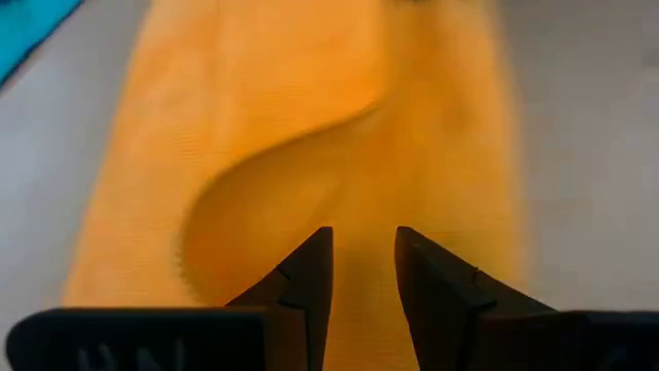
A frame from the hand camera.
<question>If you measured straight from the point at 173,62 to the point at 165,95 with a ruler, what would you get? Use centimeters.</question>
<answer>1.9cm</answer>
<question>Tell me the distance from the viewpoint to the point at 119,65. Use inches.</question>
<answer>6.9in</answer>
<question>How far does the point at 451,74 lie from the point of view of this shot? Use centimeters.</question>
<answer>14.4cm</answer>
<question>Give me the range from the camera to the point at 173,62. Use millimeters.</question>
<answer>168mm</answer>
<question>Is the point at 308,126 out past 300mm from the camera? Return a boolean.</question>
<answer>False</answer>
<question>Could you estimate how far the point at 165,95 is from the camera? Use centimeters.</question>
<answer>16.3cm</answer>
